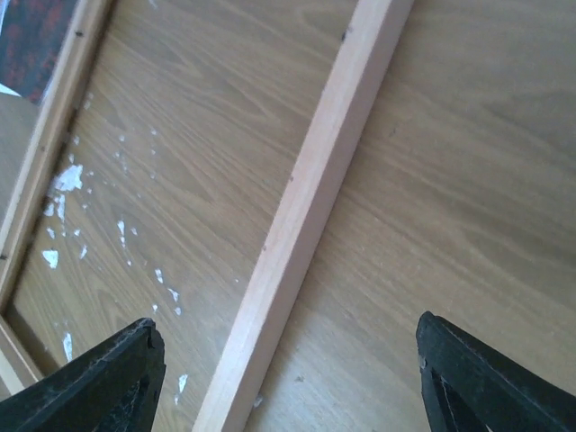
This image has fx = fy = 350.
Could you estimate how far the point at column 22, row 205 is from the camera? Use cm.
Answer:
36.2 cm
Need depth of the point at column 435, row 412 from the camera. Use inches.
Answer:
3.4 in
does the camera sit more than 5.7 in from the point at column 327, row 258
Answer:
yep
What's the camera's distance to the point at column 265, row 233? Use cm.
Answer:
22.5 cm
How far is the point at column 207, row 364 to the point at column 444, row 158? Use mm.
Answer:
192 mm
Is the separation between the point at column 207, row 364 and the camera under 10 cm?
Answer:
nope
